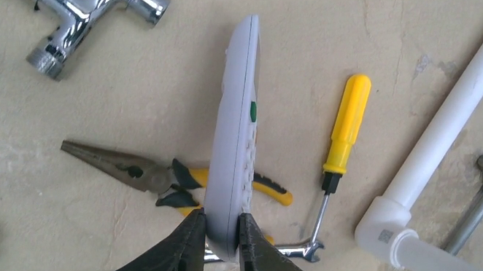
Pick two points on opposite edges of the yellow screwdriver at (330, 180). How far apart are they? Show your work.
True size ≈ 14.6 cm
Edge pixels: (313, 244), (361, 74)
Size in pixels = sqrt((361 - 313)^2 + (244 - 74)^2) = 177 px
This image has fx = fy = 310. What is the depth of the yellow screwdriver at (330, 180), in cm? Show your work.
Depth = focal length * true size / size in pixels = 310 * 14.6 / 177 = 25.6 cm
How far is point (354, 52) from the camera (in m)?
0.258
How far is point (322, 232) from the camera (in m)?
0.278
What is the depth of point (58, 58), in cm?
16.7
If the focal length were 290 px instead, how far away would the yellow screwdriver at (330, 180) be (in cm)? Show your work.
Depth = focal length * true size / size in pixels = 290 * 14.6 / 177 = 23.9 cm
